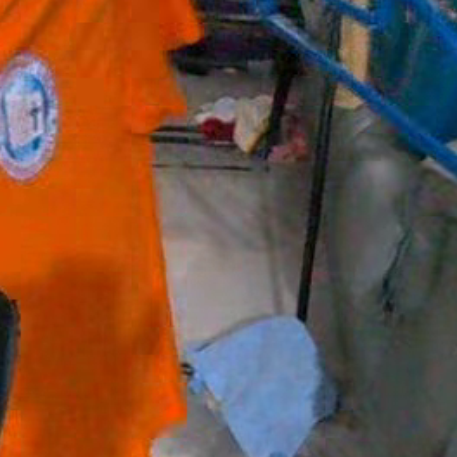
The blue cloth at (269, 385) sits 43.2 in from the camera.
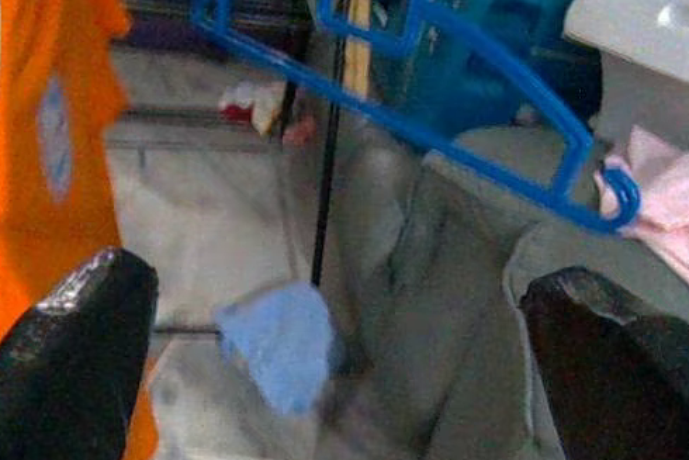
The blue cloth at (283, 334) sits 40.7 in from the camera.
